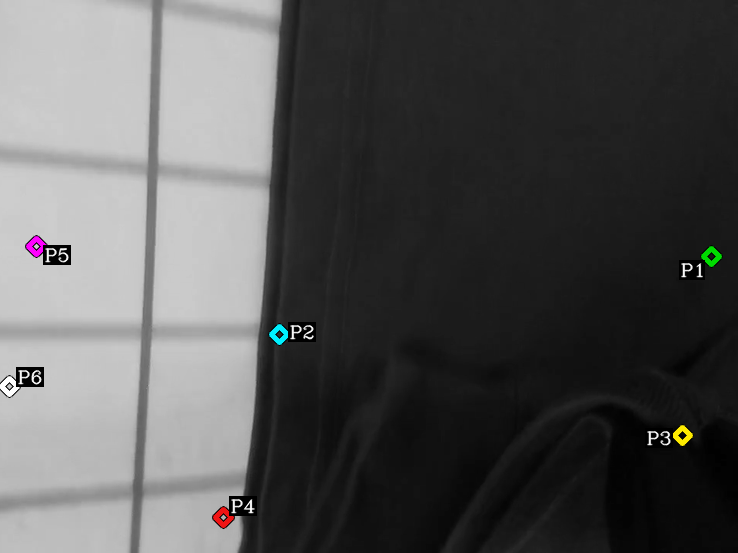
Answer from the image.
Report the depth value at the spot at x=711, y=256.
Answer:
25.7 centimeters
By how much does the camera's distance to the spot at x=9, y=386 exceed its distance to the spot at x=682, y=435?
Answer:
6.6 centimeters
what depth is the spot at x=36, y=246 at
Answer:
16.8 centimeters
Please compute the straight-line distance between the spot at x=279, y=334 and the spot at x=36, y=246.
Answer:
6.3 centimeters
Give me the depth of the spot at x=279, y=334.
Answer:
19.4 centimeters
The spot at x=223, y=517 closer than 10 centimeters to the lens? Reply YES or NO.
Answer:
NO
